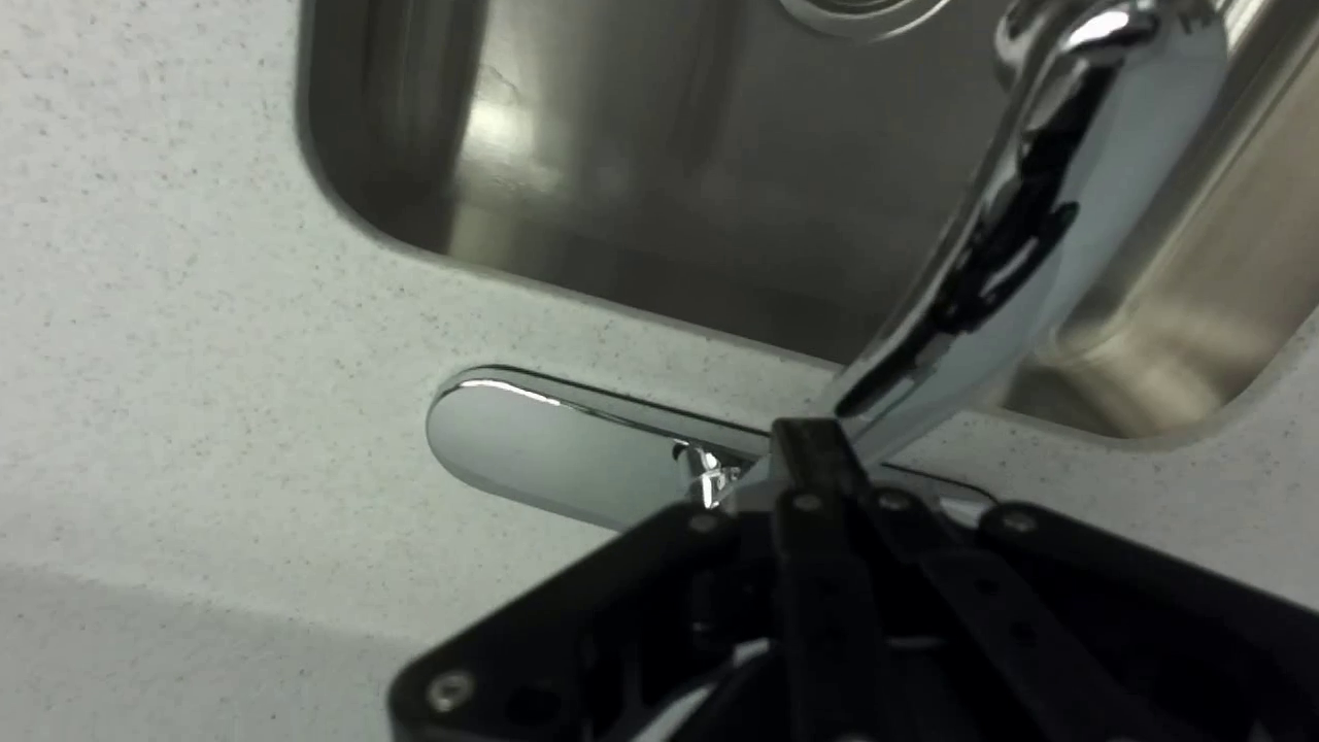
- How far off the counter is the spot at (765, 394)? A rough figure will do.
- 0 cm.
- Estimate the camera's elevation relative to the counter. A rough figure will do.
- 25 cm.
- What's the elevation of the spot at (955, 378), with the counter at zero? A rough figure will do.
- 12 cm.
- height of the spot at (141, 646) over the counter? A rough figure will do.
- 3 cm.
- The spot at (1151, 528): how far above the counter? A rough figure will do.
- 0 cm.
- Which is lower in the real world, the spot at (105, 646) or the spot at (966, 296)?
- The spot at (105, 646).
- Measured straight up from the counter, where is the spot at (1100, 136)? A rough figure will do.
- 14 cm.
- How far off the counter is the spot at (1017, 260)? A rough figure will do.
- 13 cm.
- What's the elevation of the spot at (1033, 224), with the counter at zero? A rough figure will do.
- 13 cm.
